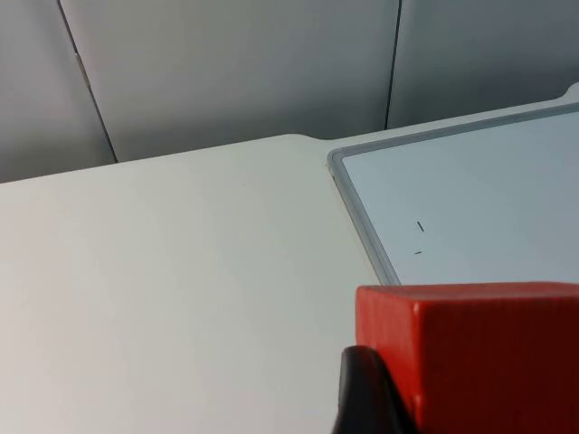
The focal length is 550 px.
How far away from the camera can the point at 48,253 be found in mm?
634

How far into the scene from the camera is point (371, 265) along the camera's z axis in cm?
59.9

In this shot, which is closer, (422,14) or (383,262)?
(383,262)

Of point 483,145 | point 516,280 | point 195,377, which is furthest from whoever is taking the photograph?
point 483,145

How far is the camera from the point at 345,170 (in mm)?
697

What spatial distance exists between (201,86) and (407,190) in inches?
11.97

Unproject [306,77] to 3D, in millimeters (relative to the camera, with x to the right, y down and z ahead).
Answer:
(18, -203, 755)

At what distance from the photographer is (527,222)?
2.037 ft

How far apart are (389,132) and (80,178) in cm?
40.9

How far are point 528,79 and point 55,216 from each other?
0.683 m

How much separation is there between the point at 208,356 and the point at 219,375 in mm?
23

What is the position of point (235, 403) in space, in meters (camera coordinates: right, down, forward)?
(-0.051, 0.159, 0.501)

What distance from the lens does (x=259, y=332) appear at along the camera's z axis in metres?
0.550

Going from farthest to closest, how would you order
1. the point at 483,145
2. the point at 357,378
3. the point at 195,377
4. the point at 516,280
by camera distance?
the point at 483,145, the point at 516,280, the point at 195,377, the point at 357,378

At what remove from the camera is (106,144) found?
77.7 centimetres

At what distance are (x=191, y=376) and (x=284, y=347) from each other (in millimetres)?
91

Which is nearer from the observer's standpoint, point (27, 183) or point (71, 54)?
point (71, 54)

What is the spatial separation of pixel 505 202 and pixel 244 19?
1.242 ft

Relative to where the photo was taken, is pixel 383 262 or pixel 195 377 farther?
pixel 383 262

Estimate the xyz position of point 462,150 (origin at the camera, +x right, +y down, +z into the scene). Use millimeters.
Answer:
(216, -97, 709)

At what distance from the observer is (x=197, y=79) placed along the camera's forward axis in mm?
729

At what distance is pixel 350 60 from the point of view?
0.748 metres

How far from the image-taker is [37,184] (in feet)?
2.347
